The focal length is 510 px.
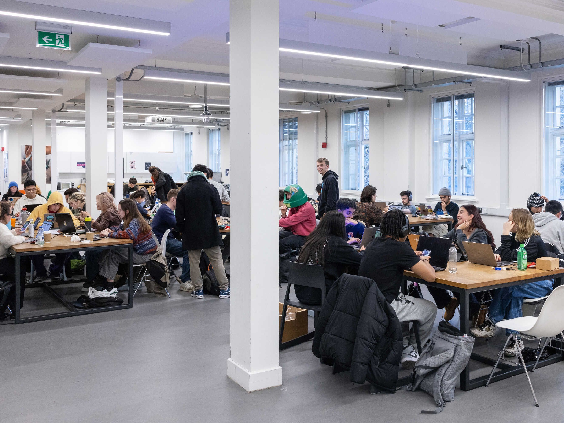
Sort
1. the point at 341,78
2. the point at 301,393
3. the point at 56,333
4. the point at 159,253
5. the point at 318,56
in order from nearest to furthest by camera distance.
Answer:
the point at 301,393, the point at 56,333, the point at 159,253, the point at 318,56, the point at 341,78

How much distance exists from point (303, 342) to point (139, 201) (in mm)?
4344

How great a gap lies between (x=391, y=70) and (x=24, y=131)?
1257cm

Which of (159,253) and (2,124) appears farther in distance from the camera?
(2,124)

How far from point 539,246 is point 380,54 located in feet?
12.2

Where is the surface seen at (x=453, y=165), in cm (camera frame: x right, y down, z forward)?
(357, -95, 1056)

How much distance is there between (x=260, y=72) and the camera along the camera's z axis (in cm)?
335

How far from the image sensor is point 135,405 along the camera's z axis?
324 centimetres

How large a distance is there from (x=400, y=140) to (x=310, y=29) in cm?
524

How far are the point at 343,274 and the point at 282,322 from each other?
87cm

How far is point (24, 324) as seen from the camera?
198 inches

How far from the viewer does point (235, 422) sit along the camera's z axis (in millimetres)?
3006

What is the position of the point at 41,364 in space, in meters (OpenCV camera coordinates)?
(-1.87, 1.18, 3.96)

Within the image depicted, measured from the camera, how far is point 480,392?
340 centimetres

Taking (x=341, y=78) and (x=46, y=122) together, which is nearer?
(x=341, y=78)

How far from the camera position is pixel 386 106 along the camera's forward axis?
11.6 metres

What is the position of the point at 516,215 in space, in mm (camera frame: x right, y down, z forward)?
(2079, 35, 4496)

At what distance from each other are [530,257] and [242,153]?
267cm

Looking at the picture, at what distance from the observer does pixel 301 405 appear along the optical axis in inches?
127

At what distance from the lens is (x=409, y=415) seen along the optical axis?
10.2ft

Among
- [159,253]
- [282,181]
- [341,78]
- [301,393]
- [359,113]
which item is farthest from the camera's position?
[282,181]

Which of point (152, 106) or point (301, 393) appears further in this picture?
point (152, 106)

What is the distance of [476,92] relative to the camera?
9.81 meters
